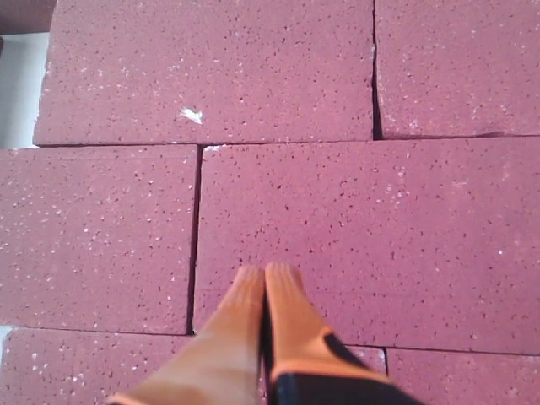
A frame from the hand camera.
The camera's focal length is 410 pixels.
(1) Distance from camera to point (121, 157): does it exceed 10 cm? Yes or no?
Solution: Yes
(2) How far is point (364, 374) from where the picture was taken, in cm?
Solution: 6.8
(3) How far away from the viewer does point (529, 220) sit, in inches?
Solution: 9.1
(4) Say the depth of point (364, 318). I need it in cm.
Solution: 23.4
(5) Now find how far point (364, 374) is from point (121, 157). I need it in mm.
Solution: 248
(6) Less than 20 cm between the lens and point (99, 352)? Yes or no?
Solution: No
